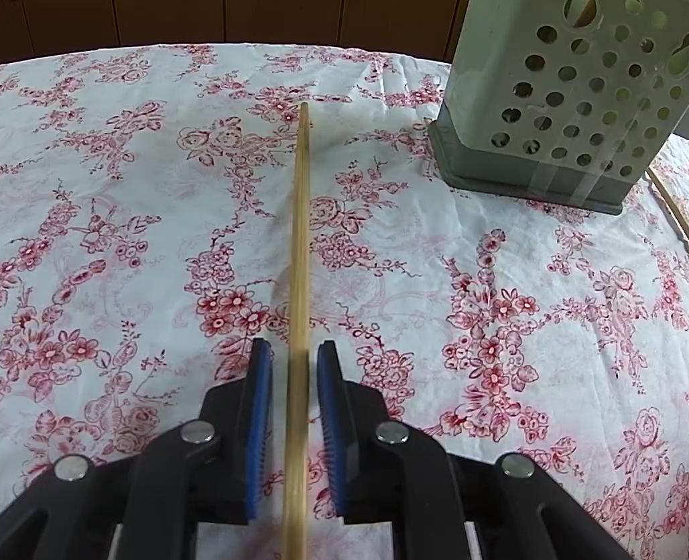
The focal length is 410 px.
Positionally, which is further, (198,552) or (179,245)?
(179,245)

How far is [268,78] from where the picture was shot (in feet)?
0.761

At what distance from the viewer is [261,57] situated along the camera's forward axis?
0.819 ft

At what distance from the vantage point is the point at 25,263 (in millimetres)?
129

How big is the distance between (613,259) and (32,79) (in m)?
0.398

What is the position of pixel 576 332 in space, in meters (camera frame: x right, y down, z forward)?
(0.099, 0.023, 0.154)

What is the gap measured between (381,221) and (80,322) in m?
0.125

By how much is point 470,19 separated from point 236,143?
13.0cm

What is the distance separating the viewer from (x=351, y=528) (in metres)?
0.102

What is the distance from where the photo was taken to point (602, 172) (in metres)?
0.188

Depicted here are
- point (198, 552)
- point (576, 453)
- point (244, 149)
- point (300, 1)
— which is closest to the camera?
point (198, 552)

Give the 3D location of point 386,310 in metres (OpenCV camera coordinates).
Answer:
(0.015, 0.011, 0.147)

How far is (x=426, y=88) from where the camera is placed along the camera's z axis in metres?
0.255

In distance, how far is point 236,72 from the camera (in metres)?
0.233

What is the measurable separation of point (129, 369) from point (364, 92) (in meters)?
0.204

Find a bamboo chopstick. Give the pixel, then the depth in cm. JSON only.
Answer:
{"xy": [300, 247], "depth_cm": 15.4}

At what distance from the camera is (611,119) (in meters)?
0.160
